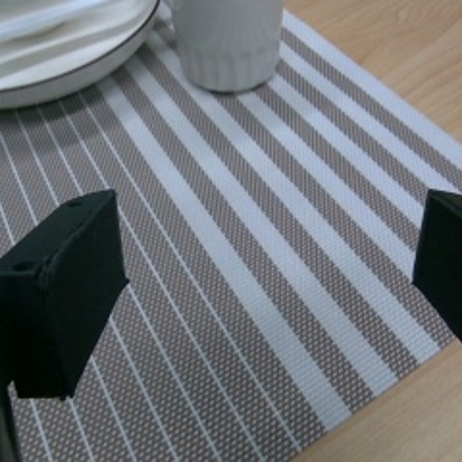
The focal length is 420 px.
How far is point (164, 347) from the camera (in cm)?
17.0
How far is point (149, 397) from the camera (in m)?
0.159
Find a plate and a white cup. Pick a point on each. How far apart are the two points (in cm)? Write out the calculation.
Plate: at (33, 70), depth ≈ 26.2 cm
White cup: at (228, 29), depth ≈ 21.9 cm
Offset in the image plane ≈ 12.4 cm
Depth offset = 26.2 - 21.9 = 4.3 cm
Total distance = √(offset in the image plane² + depth offset²) = √(12.4² + 4.3²) = 13.1 cm
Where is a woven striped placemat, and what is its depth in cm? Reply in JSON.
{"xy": [274, 322], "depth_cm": 17.4}
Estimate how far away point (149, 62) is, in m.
0.276
